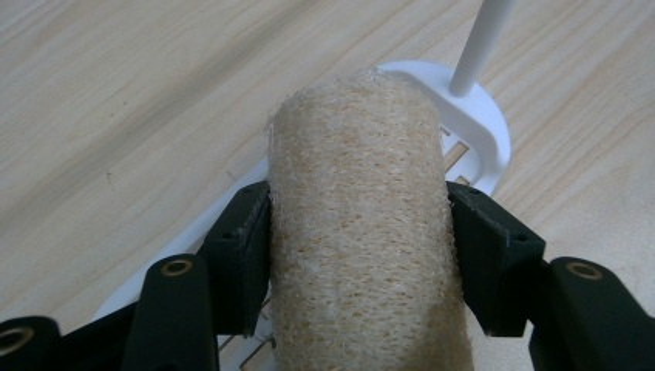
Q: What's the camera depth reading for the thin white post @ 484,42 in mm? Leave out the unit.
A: 93
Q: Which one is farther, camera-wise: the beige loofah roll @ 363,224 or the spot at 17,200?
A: spot at 17,200
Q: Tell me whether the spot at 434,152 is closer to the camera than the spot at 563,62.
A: yes
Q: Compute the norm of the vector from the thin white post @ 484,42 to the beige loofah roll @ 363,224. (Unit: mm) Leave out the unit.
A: 68
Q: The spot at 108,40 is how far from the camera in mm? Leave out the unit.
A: 160
